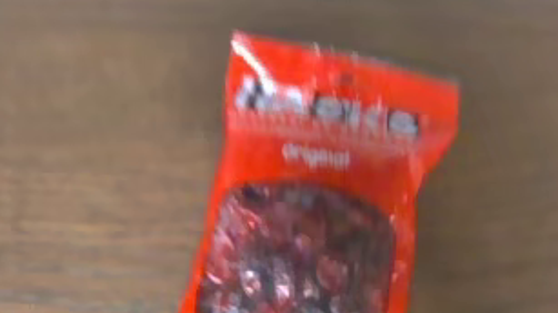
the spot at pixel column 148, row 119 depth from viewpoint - 30.1 cm
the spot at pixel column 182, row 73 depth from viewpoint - 31.0 cm
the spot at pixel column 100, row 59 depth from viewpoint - 30.8 cm
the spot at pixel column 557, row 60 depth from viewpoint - 33.3 cm
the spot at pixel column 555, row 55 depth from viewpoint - 33.4 cm
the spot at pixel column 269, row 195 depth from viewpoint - 26.6 cm
